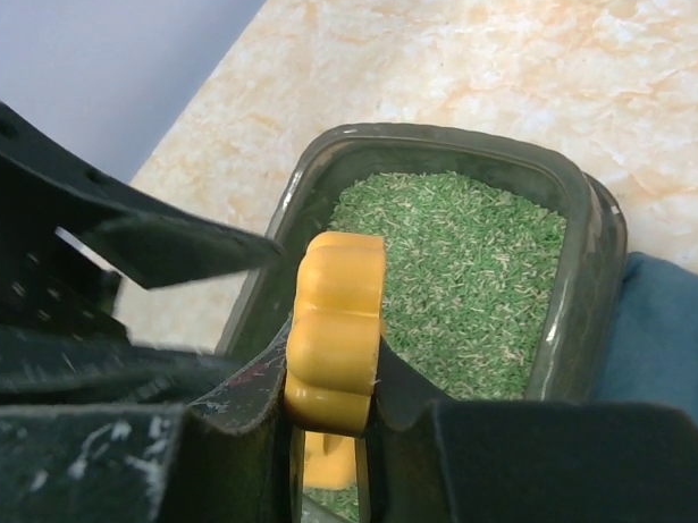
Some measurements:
[request] Tell me how far it is between pixel [558, 249] and the green litter seen at [461, 271]. [cm]
[reply] 7.6 centimeters
[request] distance from pixel [520, 435] to pixel [69, 221] (cm)?
[reply] 18.9 centimeters
[request] Nearer to camera: the green litter seen at [461, 271], or pixel [520, 435]?
[reply] pixel [520, 435]
